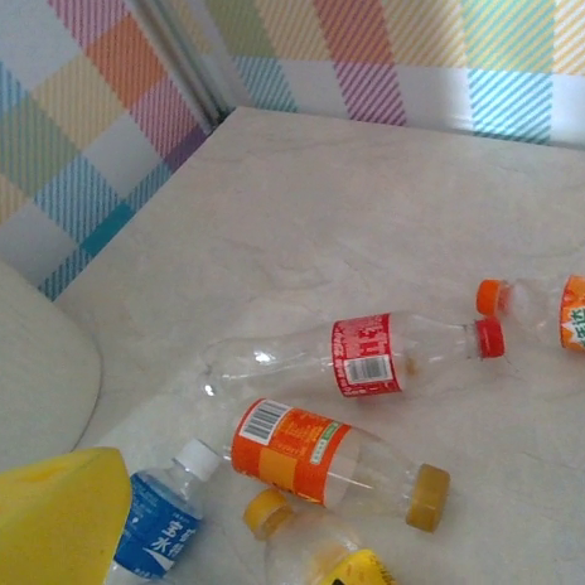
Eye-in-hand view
Operator: Would a block dropped immediately to the image-right of the red-labelled bottle near column 366, row 354 crowd the space between the red-labelled bottle near column 366, row 354 and the blue-labelled bottle near column 158, row 521?
Robot: no
Operator: If this photo were flipped horizontally, left to right, would the blue-labelled bottle near column 158, row 521 be on the left or right side of the red-labelled bottle near column 366, row 354?
Robot: right
Operator: In pixel coordinates where y counts downward from the top row, which of the red-labelled bottle near column 366, row 354 or the blue-labelled bottle near column 158, row 521 has the larger y value?
Robot: the blue-labelled bottle
